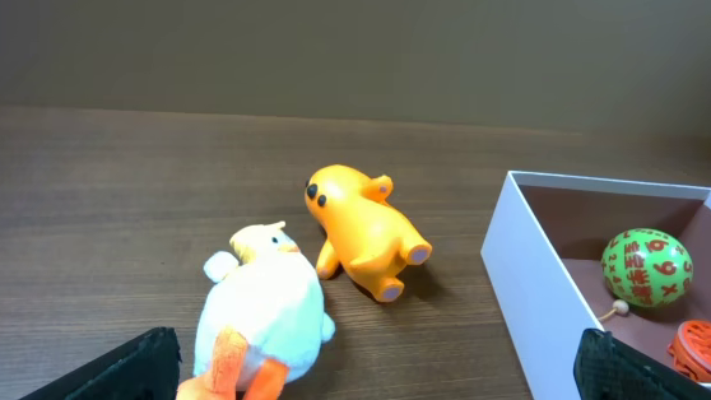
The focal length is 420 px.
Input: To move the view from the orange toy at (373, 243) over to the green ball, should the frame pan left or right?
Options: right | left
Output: right
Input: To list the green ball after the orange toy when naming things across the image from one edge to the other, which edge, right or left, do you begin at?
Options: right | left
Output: left
